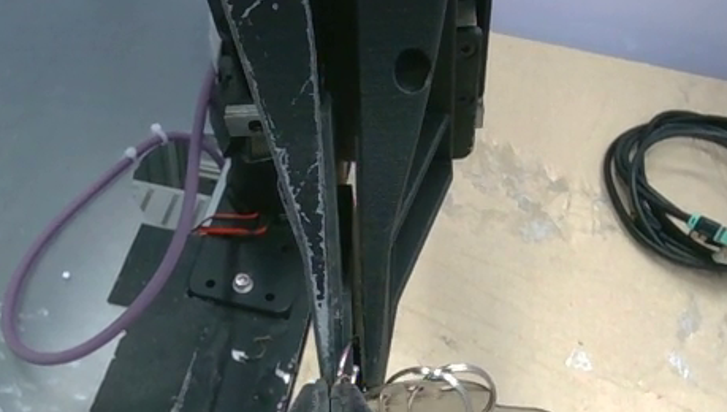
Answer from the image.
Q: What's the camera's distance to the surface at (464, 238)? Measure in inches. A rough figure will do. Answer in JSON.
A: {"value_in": 20}
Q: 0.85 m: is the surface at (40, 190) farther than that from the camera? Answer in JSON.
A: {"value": false}
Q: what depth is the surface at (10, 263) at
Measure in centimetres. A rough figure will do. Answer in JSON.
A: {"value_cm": 44}
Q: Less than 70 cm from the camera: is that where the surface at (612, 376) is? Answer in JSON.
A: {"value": true}
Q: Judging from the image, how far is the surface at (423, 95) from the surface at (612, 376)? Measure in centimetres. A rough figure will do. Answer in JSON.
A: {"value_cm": 36}
